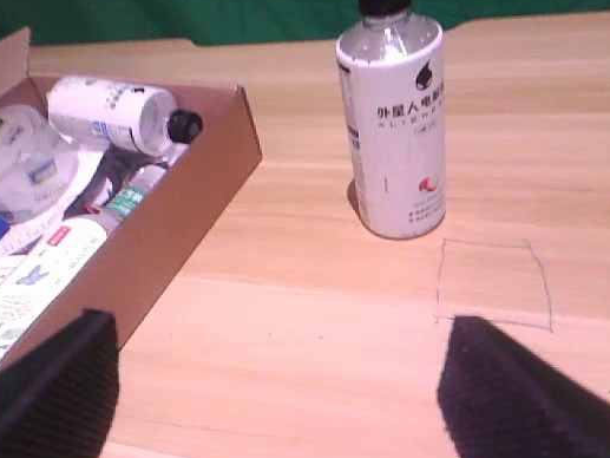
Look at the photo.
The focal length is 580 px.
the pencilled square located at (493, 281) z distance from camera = 39.8 centimetres
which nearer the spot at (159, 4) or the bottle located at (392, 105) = The bottle located at (392, 105)
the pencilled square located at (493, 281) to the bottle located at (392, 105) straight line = 13.9 centimetres
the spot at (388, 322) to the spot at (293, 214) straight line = 13.9 centimetres
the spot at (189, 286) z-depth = 44.7 centimetres
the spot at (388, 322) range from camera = 38.8 centimetres
